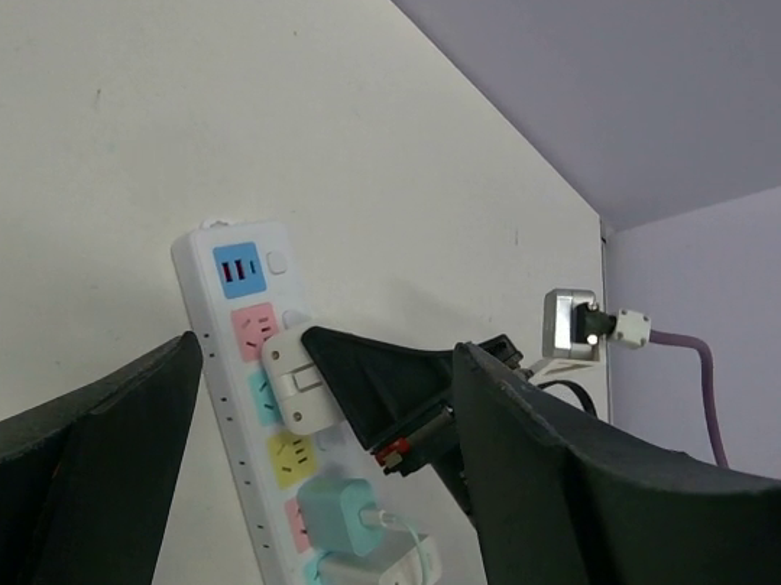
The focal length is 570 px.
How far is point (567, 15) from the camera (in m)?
0.598
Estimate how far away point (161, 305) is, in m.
0.359
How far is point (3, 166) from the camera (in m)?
0.311
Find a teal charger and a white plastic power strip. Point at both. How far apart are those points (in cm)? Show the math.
Teal charger: at (330, 504), depth ≈ 34.2 cm
White plastic power strip: at (237, 270), depth ≈ 36.8 cm
Difference across the image ≈ 15.5 cm
Depth difference = 36.8 - 34.2 = 2.6 cm
Straight-line distance = sqrt(difference across the image^2 + depth difference^2) = sqrt(15.5^2 + 2.6^2) = 15.7 cm
